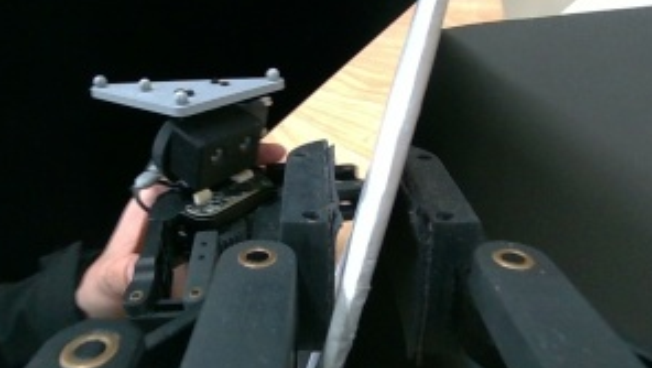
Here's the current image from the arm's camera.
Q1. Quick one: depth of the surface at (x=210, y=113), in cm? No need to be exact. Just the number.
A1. 23

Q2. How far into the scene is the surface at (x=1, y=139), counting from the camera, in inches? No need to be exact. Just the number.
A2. 34

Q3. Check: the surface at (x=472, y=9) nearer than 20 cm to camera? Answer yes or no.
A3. no

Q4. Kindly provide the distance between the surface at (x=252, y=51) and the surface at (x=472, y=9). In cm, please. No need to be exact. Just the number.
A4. 59

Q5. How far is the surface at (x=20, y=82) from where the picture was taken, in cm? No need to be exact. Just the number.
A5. 83

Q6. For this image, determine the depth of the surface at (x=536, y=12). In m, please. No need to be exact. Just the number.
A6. 0.35

